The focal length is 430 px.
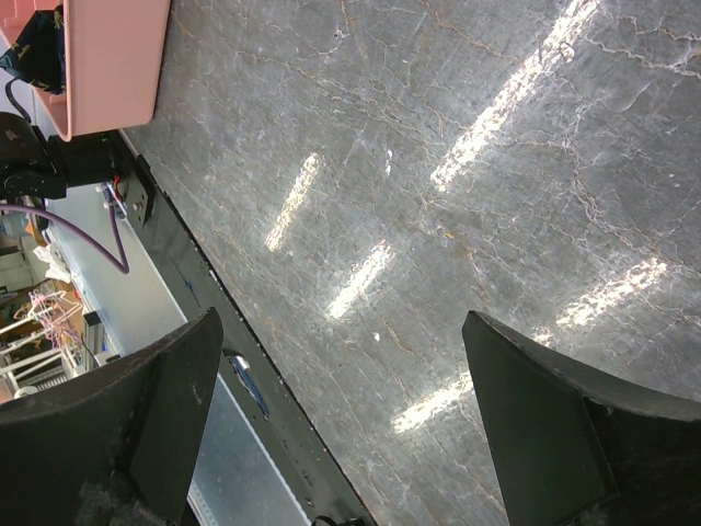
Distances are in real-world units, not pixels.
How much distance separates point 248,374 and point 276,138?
0.27 metres

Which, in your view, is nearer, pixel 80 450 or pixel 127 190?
pixel 80 450

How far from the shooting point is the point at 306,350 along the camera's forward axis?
0.38m

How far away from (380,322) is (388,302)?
0.02 meters

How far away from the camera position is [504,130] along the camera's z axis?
201 mm

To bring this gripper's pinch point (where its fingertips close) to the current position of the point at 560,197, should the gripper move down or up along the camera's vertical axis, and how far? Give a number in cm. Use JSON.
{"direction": "up", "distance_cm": 5.1}

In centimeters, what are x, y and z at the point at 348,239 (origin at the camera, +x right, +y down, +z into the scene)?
(0.0, -1.7, 29.7)

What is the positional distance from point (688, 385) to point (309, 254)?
0.784ft

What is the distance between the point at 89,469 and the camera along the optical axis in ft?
0.24

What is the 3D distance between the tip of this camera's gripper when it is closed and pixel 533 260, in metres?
0.11

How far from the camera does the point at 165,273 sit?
54.4 cm

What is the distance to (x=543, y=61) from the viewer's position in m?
0.18

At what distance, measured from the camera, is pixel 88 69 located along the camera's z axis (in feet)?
1.17

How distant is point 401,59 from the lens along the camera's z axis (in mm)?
227

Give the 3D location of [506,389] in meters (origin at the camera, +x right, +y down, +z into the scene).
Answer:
(0.041, 0.033, 0.111)

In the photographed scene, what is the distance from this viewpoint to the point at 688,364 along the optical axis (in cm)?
17.7

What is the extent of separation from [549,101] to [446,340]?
14.4cm

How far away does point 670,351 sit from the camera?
180mm

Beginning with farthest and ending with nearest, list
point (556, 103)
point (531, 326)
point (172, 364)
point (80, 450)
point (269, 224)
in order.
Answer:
point (269, 224) > point (531, 326) > point (556, 103) > point (172, 364) > point (80, 450)

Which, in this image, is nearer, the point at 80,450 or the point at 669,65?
the point at 80,450

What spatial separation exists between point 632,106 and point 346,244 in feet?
0.60

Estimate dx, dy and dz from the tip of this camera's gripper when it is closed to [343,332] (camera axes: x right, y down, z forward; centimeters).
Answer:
(-0.2, 3.2, 18.3)

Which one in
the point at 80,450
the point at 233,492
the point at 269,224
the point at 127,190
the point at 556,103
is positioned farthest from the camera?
the point at 233,492

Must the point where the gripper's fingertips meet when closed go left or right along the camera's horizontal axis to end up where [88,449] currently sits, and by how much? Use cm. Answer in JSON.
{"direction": "left", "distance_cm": 4.2}

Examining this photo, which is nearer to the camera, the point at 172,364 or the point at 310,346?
the point at 172,364

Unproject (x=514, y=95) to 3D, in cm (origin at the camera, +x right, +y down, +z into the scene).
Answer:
(7.5, -7.6, 19.3)

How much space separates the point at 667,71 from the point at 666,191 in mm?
44
